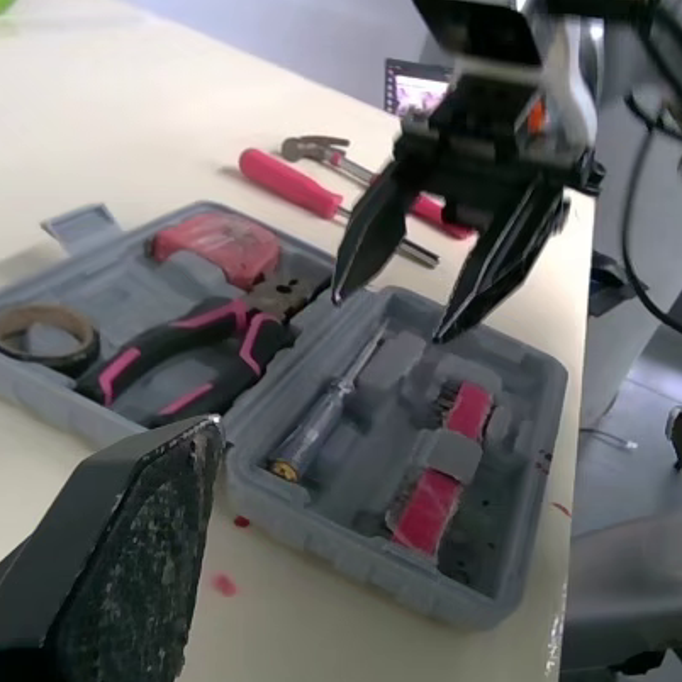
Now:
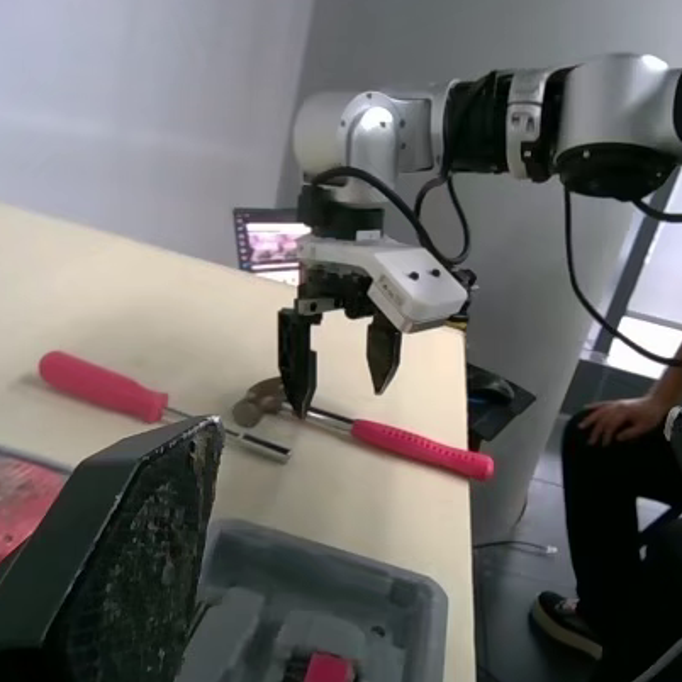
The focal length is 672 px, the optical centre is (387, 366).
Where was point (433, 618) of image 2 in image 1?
[555, 382]
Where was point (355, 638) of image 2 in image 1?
[495, 381]
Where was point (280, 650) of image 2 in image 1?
[438, 376]
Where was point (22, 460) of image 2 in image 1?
[244, 218]
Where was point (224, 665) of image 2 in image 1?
[400, 373]
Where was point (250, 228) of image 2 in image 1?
[399, 80]
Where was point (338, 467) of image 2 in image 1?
hidden
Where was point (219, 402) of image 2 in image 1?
hidden
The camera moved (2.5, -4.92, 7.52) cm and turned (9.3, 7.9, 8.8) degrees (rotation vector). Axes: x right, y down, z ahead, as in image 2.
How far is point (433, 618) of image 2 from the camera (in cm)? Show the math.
Match in image 1: (555, 382)
Lens distortion: small
With the camera's turn undone = (555, 382) rotated by (-9.3, -7.9, -8.8) degrees = (470, 472)
Shift in y = 472 - 618 = -146 px
Pixels from centre = 472 - 366 = 106 px
Depth = (focal length × move down - pixels from centre × move ahead) / shift = (672 × (-4.92) - 106 × 7.52) / (-146) = (-3306.24 - 797.12) / (-146) = -4103.36 / (-146) = 28.1 cm
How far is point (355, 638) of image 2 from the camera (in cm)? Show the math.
Match in image 1: (495, 381)
Lens distortion: small
With the camera's turn undone = (495, 381) rotated by (-9.3, -7.9, -8.8) degrees = (412, 481)
Shift in y = 481 - 638 = -157 px
Pixels from centre = 481 - 366 = 115 px
Depth = (focal length × move down - pixels from centre × move ahead) / shift = (672 × (-4.92) - 115 × 7.52) / (-157) = (-3306.24 - 864.8) / (-157) = -4171.04 / (-157) = 26.6 cm
